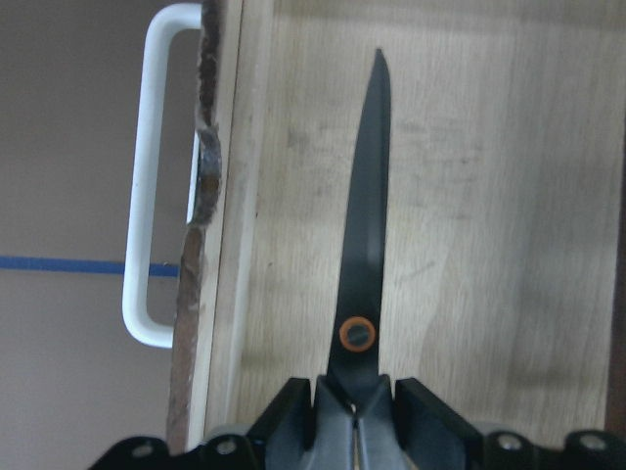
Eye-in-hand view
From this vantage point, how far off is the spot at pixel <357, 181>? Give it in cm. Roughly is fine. 13 centimeters
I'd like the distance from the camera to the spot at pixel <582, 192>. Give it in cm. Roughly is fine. 26 centimeters
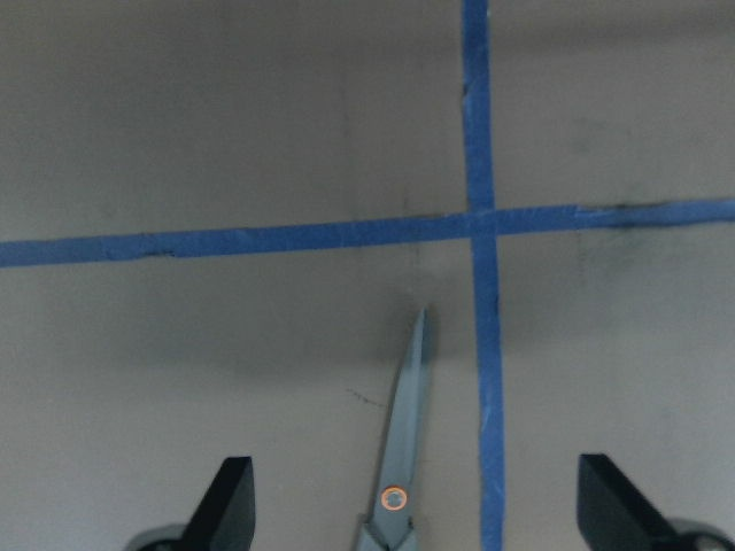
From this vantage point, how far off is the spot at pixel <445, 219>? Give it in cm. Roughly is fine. 21 centimeters
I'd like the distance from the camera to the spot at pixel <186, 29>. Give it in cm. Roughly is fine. 19 centimeters
